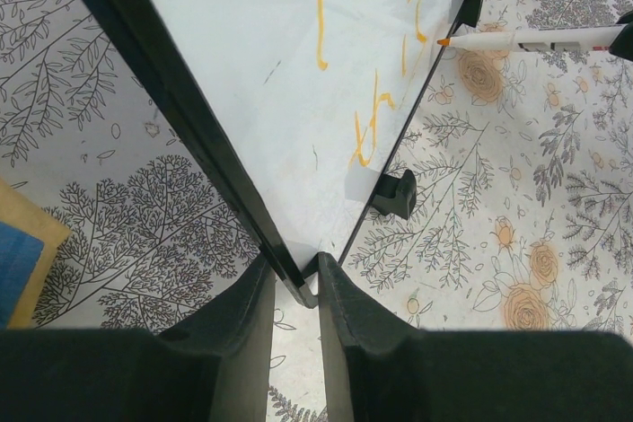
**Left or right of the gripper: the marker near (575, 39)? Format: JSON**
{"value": "right"}

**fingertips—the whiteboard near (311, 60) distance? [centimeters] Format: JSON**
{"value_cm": 8}

